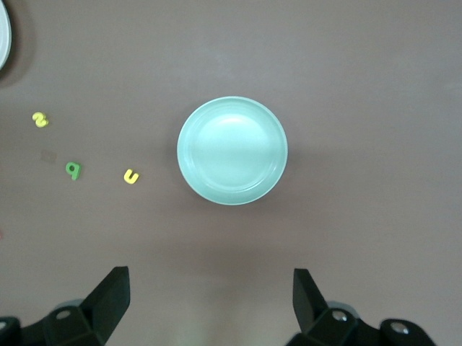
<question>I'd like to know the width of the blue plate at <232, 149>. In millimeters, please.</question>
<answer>Approximately 198 mm</answer>
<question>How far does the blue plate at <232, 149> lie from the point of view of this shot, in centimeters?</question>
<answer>Approximately 52.4 cm</answer>
